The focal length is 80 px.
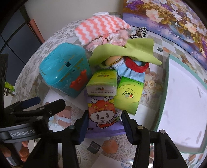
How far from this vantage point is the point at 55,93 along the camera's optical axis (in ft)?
0.592

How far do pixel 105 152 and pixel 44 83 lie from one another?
0.253 m

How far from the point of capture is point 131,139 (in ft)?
0.212

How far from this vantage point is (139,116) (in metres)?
0.138

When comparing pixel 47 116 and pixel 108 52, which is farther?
pixel 108 52

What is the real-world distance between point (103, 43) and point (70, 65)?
0.092 meters

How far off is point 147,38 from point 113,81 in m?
0.114

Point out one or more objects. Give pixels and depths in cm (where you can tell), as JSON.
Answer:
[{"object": "pink-and-white zigzag towel", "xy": [102, 28], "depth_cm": 13.2}, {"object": "table", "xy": [148, 99], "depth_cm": 14.7}, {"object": "purple tissue pack", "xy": [102, 116], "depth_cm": 10.9}, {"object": "red ring", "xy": [137, 65]}, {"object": "lime-green cloth", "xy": [123, 51], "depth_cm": 12.5}, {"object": "pale blue face mask", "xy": [127, 73], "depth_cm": 15.8}]

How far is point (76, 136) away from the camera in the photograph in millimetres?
66

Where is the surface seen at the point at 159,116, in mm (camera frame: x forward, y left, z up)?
(111, -96, -45)

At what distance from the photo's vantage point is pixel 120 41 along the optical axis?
12.5 cm

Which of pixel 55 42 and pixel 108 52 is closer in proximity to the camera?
pixel 108 52

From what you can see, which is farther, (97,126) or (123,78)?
(123,78)

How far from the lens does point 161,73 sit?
6.53 inches

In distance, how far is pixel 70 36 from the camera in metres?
0.301

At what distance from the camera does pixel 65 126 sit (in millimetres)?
144

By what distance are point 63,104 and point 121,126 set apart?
0.095m

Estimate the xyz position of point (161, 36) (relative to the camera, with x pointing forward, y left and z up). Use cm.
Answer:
(23.7, -26.8, 26.3)
